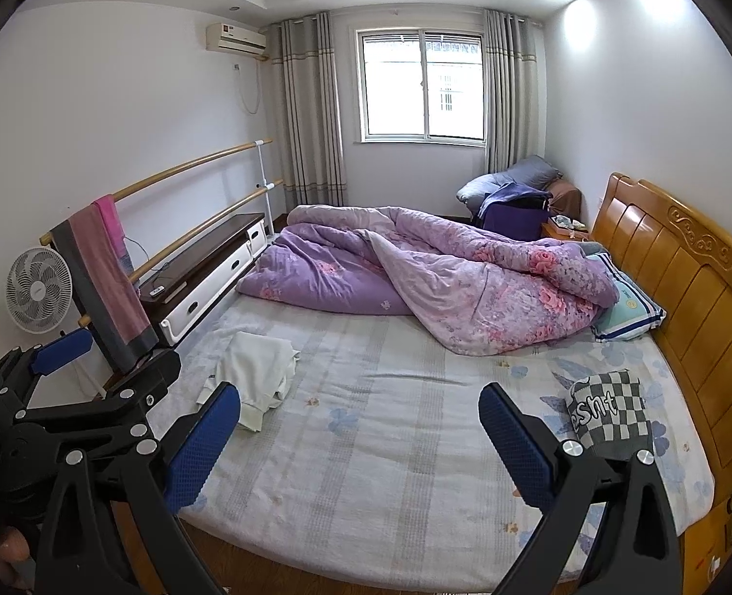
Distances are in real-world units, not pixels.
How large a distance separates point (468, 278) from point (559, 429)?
0.65 m

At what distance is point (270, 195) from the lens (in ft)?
10.42

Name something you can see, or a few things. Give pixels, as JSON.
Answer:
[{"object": "headboard", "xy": [673, 278]}]

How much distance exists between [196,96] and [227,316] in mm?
2040

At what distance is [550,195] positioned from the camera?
1.99 meters

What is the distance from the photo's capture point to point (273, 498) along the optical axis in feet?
1.89

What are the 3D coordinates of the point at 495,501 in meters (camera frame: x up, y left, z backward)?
(-0.481, -0.312, -0.542)

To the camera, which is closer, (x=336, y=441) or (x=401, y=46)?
(x=336, y=441)

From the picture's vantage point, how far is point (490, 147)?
8.759 feet

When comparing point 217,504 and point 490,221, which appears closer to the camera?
point 217,504

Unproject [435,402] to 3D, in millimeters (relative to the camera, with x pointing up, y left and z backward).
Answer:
(-302, -204, -817)

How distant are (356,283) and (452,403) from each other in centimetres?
60.7

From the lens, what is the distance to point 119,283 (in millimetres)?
1177

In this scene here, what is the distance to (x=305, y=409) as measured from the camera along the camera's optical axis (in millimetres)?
807

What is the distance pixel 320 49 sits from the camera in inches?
92.64

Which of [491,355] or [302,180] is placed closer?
[491,355]

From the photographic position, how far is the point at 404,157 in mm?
3044

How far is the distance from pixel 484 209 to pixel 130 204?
8.436 feet
